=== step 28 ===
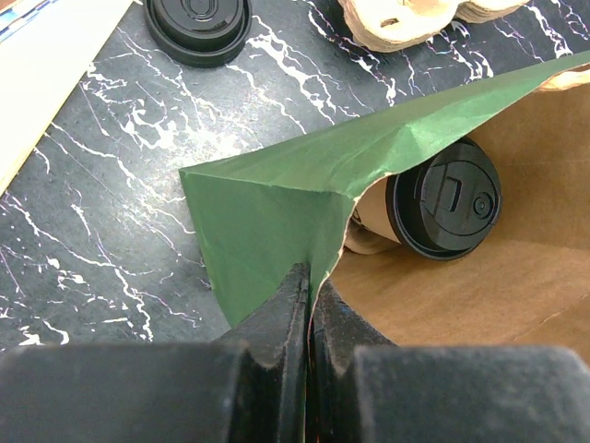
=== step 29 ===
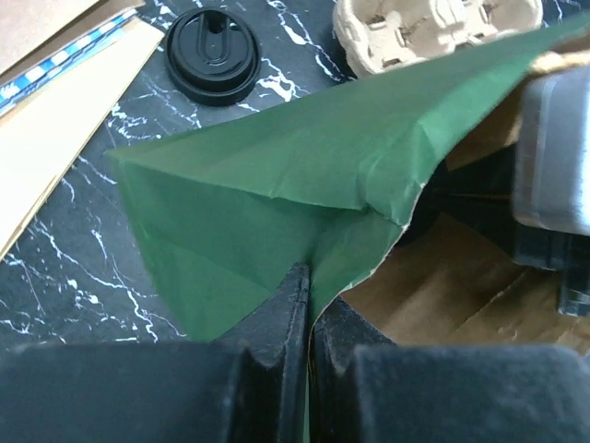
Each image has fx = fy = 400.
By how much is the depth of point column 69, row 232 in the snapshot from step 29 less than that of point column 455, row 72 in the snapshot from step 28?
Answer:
7.2 cm.
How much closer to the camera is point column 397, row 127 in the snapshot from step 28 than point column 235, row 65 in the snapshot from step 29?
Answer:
24.8 cm.
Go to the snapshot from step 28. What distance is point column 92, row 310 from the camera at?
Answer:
33.2 cm.
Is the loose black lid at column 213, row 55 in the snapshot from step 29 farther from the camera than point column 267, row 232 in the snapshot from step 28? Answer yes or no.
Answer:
Yes.
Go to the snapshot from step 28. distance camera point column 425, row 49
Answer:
41.7 cm.
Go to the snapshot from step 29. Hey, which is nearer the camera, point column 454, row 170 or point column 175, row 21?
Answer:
Point column 454, row 170.
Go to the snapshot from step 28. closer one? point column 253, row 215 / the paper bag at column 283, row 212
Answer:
The paper bag at column 283, row 212.
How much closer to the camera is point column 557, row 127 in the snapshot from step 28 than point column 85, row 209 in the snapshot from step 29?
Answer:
12.9 cm.
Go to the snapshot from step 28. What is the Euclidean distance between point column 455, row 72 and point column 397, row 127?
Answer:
36.9 cm.
